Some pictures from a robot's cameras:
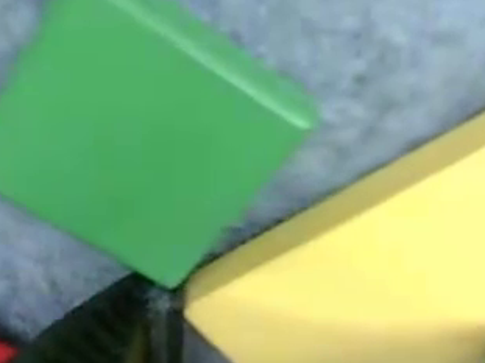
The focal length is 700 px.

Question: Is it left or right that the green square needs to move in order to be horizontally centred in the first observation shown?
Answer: Right.

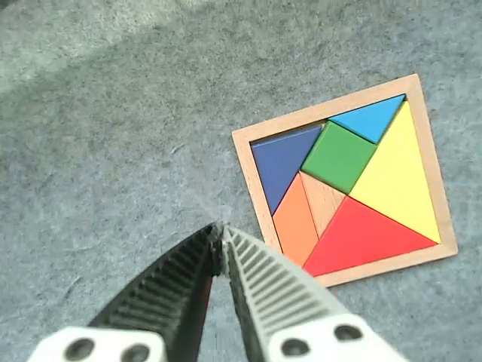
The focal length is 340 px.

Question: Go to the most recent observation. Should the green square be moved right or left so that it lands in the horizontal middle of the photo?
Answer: Left.

